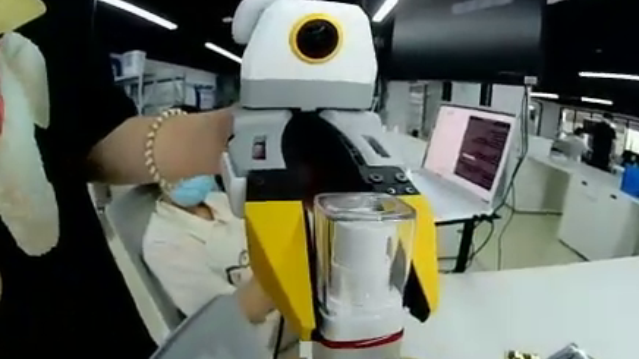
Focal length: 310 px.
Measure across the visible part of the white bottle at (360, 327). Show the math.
Real size ≈ 2.5 cm
Endpoints: (318, 327), (402, 328)
Size in the image = sqrt((402 - 318)^2 + (328 - 327)^2) = 84 px
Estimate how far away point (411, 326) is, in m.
0.51
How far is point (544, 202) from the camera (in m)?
3.47
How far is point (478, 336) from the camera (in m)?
0.48
